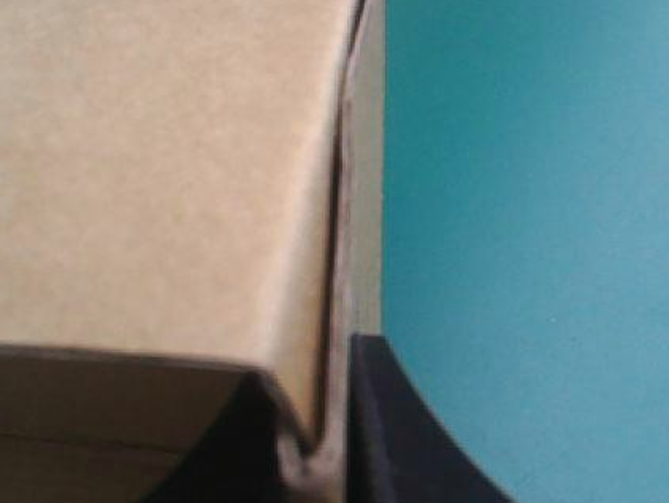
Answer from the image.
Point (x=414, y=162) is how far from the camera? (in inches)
Roughly 12.7 in from the viewpoint.
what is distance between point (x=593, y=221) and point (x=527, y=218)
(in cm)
Approximately 2.4 cm.
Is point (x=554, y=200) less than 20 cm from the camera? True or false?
false
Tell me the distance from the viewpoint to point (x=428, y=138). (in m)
Somewhere near 0.327 m.
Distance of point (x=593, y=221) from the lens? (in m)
I'd say 0.298 m.
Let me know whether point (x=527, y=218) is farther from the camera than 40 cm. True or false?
false
